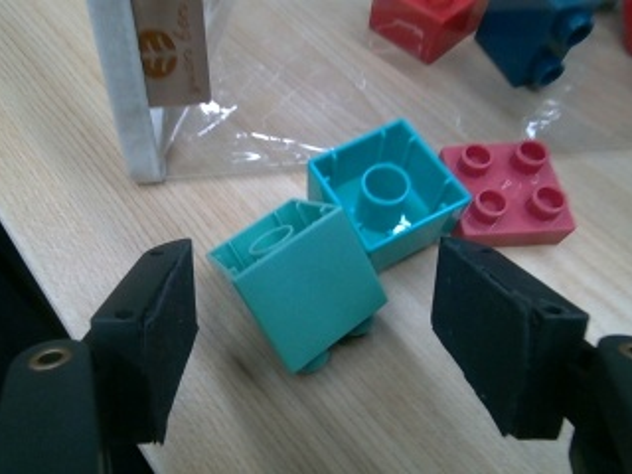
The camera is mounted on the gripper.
depth reading for pixel column 204, row 394: 4.4 in
pixel column 603, row 78 to pixel column 204, row 394 straight line: 6.9 in
pixel column 198, row 352 camera distance: 4.6 in
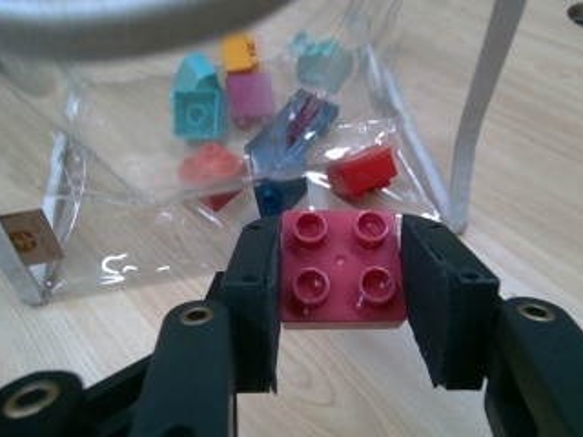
depth reading for pixel column 505, row 175: 9.7 in
pixel column 317, row 410 to pixel column 501, row 188 straight line: 6.7 in
pixel column 113, row 161 camera distance: 11.1 in
